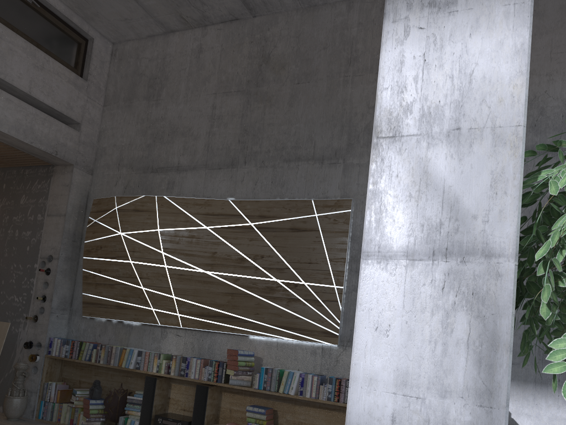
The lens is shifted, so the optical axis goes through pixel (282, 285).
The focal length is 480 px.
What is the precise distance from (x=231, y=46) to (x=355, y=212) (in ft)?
9.01

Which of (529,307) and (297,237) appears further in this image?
(297,237)

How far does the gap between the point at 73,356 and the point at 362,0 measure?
5.27 m

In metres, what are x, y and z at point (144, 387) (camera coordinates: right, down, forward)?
(-1.55, 1.14, 5.42)

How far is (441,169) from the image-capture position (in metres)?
1.33

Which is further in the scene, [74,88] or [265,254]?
[74,88]

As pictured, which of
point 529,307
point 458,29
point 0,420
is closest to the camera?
point 529,307

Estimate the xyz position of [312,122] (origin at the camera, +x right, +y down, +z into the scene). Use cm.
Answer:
(33, -180, 535)

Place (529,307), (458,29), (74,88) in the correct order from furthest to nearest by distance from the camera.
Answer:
(74,88), (458,29), (529,307)

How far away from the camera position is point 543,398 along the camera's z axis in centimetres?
411

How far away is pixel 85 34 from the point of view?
639cm

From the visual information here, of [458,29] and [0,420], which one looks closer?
[458,29]

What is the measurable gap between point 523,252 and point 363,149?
381 centimetres

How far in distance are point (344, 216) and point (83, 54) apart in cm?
426

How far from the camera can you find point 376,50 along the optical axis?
516 centimetres

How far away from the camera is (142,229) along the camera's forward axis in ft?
18.7

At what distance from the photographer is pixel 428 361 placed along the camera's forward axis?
1.28m

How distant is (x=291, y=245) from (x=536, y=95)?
2715 mm

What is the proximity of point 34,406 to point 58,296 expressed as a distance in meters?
1.37

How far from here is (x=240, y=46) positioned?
19.3 feet

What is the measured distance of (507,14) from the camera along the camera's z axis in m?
1.32

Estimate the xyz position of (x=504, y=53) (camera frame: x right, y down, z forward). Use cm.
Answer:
(60, -62, 131)

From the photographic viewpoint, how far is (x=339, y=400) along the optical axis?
4.54m
